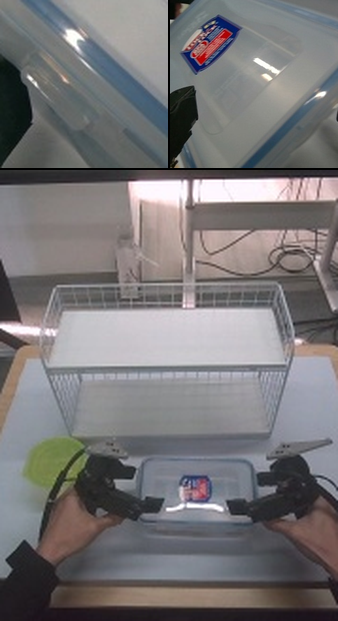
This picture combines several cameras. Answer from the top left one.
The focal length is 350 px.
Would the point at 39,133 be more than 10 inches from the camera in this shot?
no

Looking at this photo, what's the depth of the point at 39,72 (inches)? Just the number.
3.3

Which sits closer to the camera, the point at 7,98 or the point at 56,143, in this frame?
point at 7,98

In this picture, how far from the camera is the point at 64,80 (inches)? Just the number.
3.2

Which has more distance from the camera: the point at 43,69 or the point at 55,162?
point at 55,162

